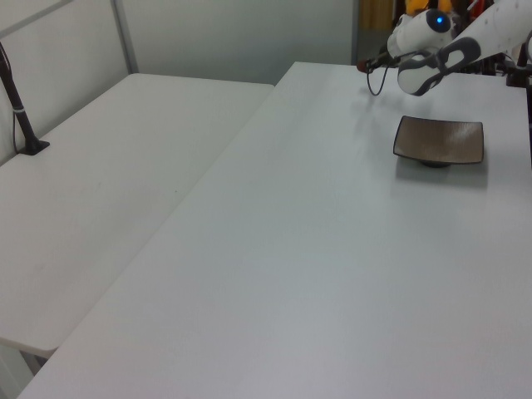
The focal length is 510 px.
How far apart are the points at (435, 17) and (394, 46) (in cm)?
14.9
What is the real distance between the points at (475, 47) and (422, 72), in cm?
15.4
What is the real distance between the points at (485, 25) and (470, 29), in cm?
3.7
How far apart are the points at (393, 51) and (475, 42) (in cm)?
30.5
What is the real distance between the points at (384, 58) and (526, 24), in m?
0.475
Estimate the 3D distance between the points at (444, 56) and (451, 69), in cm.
3.6
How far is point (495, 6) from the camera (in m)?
1.123
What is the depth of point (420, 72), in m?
1.294
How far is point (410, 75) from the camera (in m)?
1.317
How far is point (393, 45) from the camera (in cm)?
142.1
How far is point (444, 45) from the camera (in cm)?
131.8
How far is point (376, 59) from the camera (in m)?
1.523
